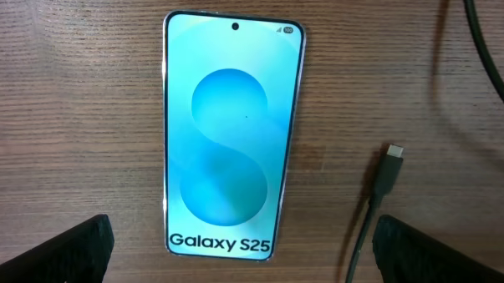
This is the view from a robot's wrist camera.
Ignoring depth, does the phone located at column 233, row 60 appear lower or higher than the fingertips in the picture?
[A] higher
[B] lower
[A] higher
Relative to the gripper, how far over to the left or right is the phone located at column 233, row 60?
left: 0.006 m
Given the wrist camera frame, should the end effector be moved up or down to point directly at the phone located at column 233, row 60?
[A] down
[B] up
[B] up
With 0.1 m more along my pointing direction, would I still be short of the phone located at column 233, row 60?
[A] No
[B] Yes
[A] No
